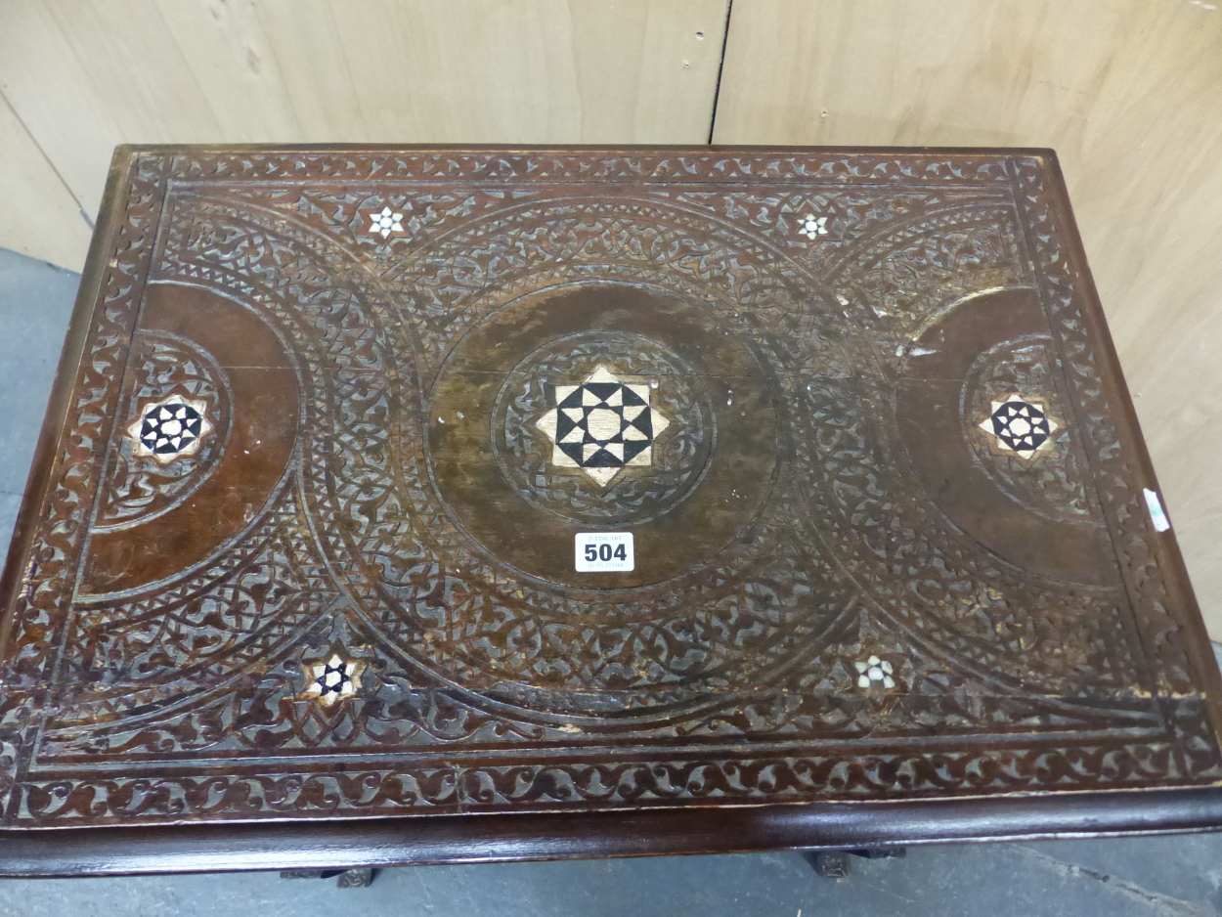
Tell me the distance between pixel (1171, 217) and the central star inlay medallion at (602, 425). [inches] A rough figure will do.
16 in
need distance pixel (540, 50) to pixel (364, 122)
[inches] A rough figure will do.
6 in
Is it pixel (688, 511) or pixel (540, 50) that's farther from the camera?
pixel (540, 50)
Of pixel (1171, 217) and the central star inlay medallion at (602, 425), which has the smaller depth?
the central star inlay medallion at (602, 425)
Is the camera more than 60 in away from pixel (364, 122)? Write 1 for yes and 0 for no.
0
